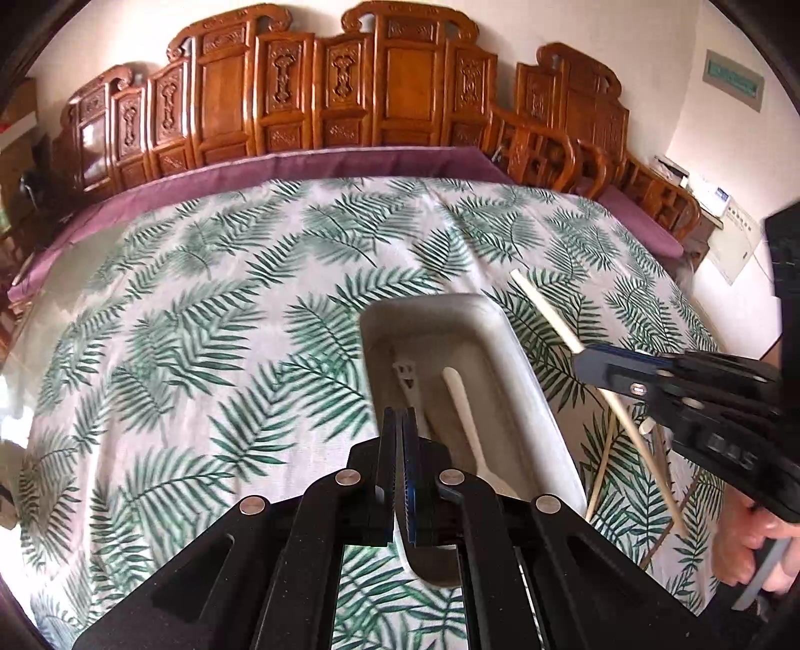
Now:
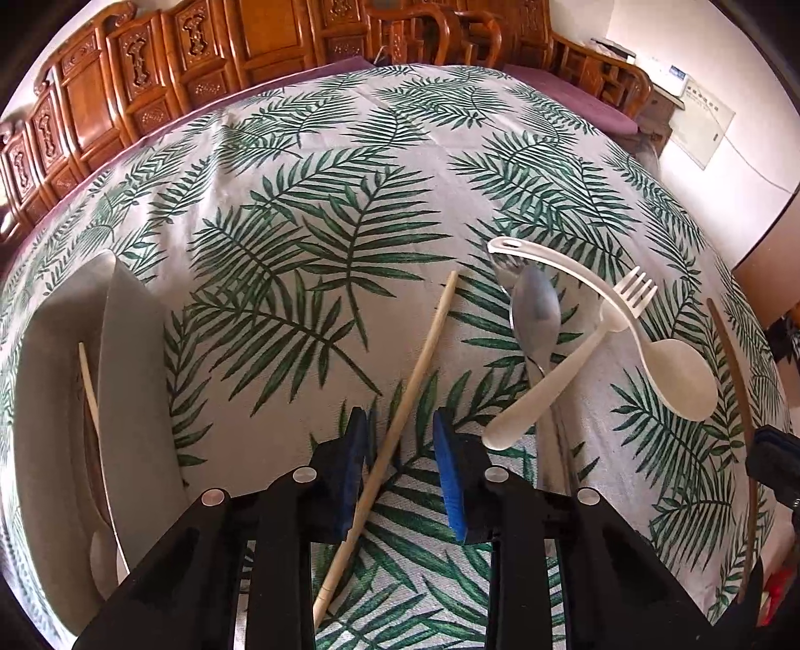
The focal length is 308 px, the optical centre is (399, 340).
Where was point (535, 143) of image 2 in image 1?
[637, 286]
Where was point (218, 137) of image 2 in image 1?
[443, 214]
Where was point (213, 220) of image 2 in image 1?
[493, 295]
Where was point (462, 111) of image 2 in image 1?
[597, 254]
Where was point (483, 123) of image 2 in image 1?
[610, 266]
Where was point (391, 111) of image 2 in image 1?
[561, 244]
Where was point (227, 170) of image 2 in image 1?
[477, 254]
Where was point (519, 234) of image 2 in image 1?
[638, 347]
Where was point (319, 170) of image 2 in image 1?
[544, 283]
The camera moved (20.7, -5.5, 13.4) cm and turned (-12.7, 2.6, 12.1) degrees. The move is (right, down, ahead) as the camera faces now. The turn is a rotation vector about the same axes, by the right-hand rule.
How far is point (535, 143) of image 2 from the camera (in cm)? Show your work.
In image 1: (637, 286)
Lens distortion: too large to triangulate
Estimated depth ≈ 24.4 cm
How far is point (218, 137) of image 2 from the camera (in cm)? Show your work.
In image 1: (443, 214)
Lens distortion: too large to triangulate
Estimated depth ≈ 25.5 cm
